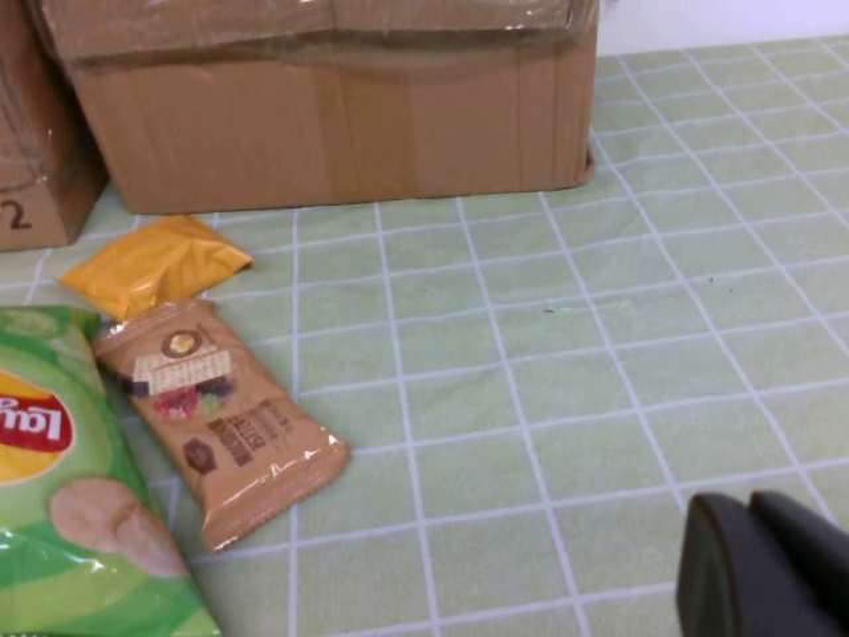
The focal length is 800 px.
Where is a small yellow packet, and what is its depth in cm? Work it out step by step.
Position in the image: (175, 258)
Edge pixels: (88, 300), (219, 235)
Apparent size = √((219 − 88)² + (300 − 235)²) = 146 px
Real size ≈ 7.3 cm
Depth = focal length × real size / apparent size = 800 × 7.3 / 146 = 40.0 cm
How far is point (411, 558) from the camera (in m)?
0.291
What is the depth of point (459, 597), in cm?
27.7
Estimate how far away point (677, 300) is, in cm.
38.7
